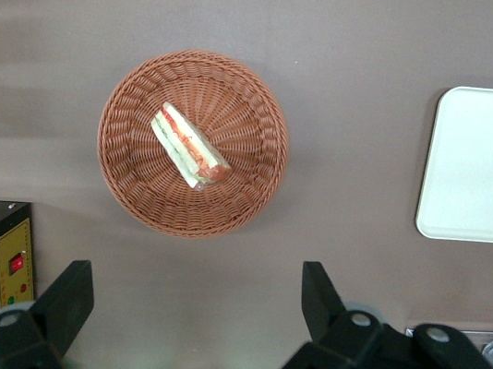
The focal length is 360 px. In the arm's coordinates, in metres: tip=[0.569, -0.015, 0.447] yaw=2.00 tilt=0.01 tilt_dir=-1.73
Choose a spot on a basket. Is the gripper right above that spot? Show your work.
Basket: pixel (194, 209)
Spot straight below the gripper: (220, 142)
Offset right in the picture ≈ -0.044 m
Offset up in the picture ≈ -0.114 m
Picture right, in the arm's axes = (cos(yaw), sin(yaw)) = (cos(2.00), sin(2.00)) = (-0.416, 0.909)
Picture up, in the arm's axes = (-sin(yaw), cos(yaw)) = (-0.909, -0.416)
Move = offset right × picture right + offset up × picture up = -0.044 × (-0.416, 0.909) + (-0.114) × (-0.909, -0.416) = (0.122, 0.007) m
Goal = tip + move = (0.569, -0.015) + (0.122, 0.007) = (0.691, -0.008) m
Distance to move = √(0.122² + 0.007²) = 0.122 m
Lined up (within 0.02 m)? 0.122 ≥ 0.02, so no
